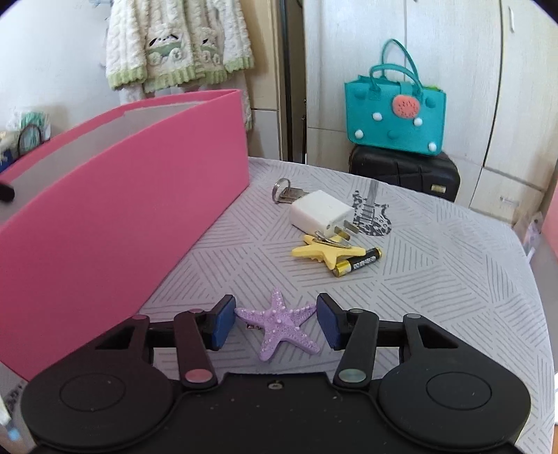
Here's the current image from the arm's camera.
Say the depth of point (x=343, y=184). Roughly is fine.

28 cm

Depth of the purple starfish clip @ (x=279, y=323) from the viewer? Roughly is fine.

15 cm

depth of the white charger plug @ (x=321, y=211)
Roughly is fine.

21 cm

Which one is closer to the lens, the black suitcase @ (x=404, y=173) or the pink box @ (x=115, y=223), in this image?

the pink box

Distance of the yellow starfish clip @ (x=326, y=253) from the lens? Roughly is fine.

19 cm

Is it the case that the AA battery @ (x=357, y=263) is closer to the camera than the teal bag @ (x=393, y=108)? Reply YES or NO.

YES

